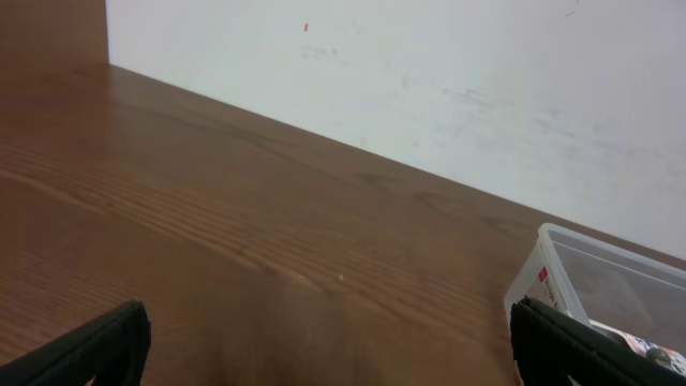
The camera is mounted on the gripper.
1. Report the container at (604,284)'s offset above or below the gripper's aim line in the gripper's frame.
Down: 17.5 cm.
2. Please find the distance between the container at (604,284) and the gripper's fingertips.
About 39.2 cm.
